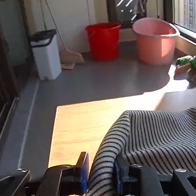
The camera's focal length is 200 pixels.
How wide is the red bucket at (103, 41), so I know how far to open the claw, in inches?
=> Approximately 11.0 in.
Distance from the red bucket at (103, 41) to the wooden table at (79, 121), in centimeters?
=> Approximately 159.2 cm.
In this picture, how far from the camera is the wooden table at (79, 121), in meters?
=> Approximately 0.278 m.
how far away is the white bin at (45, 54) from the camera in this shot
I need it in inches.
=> Approximately 59.1 in.
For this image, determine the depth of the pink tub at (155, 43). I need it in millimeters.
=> Approximately 1560 mm.
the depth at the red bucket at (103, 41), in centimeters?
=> Approximately 174.1 cm.
